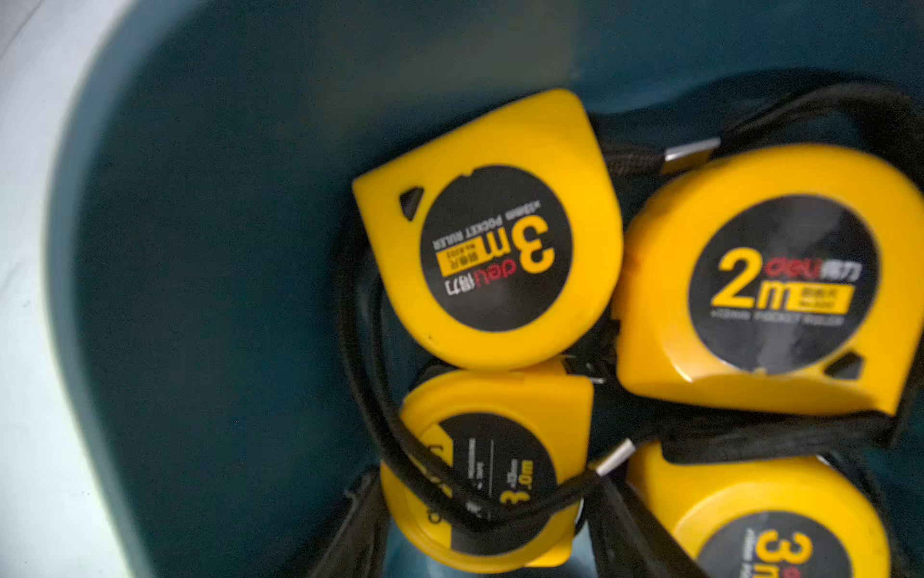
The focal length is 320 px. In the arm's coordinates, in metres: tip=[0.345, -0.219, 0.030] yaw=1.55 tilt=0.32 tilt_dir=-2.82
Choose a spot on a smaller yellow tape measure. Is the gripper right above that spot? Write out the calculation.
Smaller yellow tape measure: pixel (777, 518)
Going straight down, the gripper lands at: (475, 473)
Gap right in the image: about 0.070 m
Gap up in the image: about 0.006 m (measured in the arm's xy plane; from this camera angle, the point appears below the landing spot)
Image right, in the arm's axes = (cos(yaw), sin(yaw)) = (cos(1.55), sin(1.55)) = (0.021, 1.000)
Image up, in the arm's axes = (-sin(yaw), cos(yaw)) = (-1.000, 0.021)
Move = gap right * image right + gap up * image up = 0.070 * (0.021, 1.000) + 0.006 * (-1.000, 0.021) = (-0.005, 0.070) m
New position = tip + move = (0.345, -0.219) + (-0.005, 0.070) = (0.340, -0.149) m
Length of the move = sqrt((-0.005)^2 + 0.070^2) = 0.070 m
Lined up (within 0.02 m)? 0.070 >= 0.02, so no
